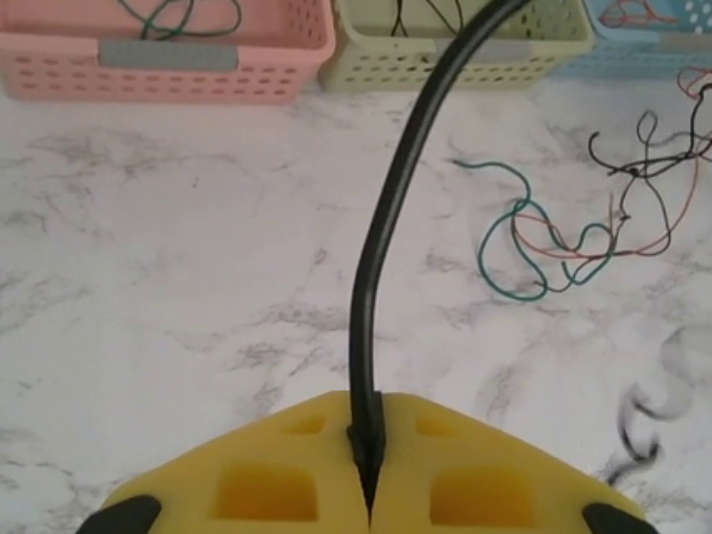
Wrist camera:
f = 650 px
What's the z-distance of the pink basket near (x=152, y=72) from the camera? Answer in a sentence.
From the viewpoint of this photo, the pink basket near (x=152, y=72) is 40.3 cm away.
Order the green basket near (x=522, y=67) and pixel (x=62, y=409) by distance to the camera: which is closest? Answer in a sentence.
Of the green basket near (x=522, y=67) and pixel (x=62, y=409), the camera is closer to pixel (x=62, y=409).
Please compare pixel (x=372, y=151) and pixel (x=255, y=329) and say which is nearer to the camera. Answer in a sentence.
Of pixel (x=372, y=151) and pixel (x=255, y=329), the shallower in depth is pixel (x=255, y=329).
